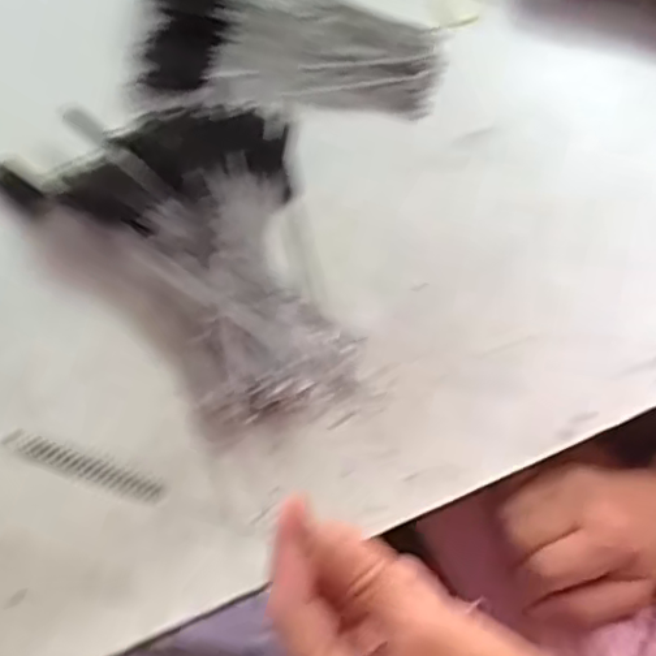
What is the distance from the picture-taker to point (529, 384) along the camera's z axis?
16.96 inches

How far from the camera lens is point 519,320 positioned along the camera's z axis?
445 millimetres

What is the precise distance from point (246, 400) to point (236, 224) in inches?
4.12

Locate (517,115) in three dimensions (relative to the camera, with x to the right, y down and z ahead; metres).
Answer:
(0.118, -0.132, 0.486)

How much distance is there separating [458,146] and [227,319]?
19.6cm

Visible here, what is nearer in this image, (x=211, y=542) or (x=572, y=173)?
(x=211, y=542)

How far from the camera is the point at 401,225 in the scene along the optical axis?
1.571ft

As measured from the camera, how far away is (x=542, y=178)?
47.6 centimetres

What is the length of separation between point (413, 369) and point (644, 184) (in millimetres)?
183

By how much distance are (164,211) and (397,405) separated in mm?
172

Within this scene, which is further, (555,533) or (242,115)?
(242,115)

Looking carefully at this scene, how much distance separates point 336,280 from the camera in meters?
0.459

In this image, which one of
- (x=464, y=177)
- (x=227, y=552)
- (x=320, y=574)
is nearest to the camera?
(x=320, y=574)

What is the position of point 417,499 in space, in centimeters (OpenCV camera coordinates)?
(4.6, 8.9, 40.9)

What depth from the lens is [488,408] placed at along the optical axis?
1.400ft

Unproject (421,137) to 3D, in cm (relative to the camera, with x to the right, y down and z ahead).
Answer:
(6.1, -12.5, 51.1)

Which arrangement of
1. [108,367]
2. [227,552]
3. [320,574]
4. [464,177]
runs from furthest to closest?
[464,177] → [108,367] → [227,552] → [320,574]

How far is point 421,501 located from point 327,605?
0.422 ft

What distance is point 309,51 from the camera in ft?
1.715

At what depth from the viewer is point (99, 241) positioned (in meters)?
0.452

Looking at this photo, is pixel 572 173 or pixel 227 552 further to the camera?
pixel 572 173

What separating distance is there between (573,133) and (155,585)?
1.159 feet

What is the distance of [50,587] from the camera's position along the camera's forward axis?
1.322ft
